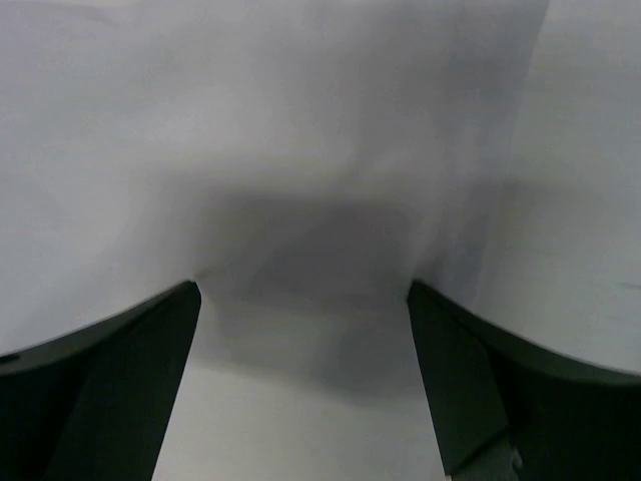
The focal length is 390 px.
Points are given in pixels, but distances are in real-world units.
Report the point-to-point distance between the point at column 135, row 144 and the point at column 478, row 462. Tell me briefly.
About 14.1 centimeters.
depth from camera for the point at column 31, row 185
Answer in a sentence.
The point at column 31, row 185 sits about 15.2 centimeters away.
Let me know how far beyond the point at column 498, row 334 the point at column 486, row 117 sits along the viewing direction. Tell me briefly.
Looks like 2.4 centimeters.
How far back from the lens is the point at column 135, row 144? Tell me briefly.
Estimated at 13.8 centimeters.
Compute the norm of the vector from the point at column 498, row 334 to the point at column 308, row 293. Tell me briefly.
7.7 centimeters
